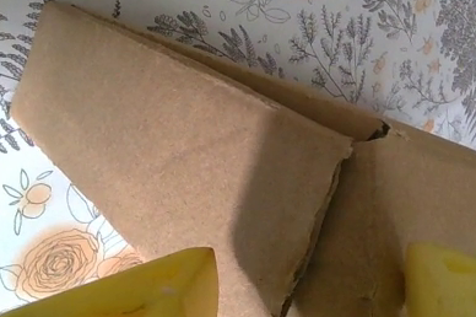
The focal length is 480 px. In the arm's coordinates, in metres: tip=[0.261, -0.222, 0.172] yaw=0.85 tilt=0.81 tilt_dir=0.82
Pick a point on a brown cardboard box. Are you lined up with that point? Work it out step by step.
Brown cardboard box: pixel (196, 150)
Going straight down, the gripper lands at: (310, 268)
Gap right in the image ≈ 0.002 m
Gap up in the image ≈ 0.010 m
Image right, in the arm's axes = (cos(yaw), sin(yaw)) = (cos(0.85), sin(0.85)) = (0.660, 0.751)
Image up, in the arm's axes = (-sin(yaw), cos(yaw)) = (-0.751, 0.660)
Move = gap right × image right + gap up × image up = 0.002 × (0.660, 0.751) + 0.010 × (-0.751, 0.660) = (-0.006, 0.008) m
Goal = tip + move = (0.261, -0.222) + (-0.006, 0.008) = (0.255, -0.214) m
Distance to move = √((-0.006)² + 0.008²) = 0.010 m
Lined up (within 0.02 m)? 0.010 < 0.02, so yes
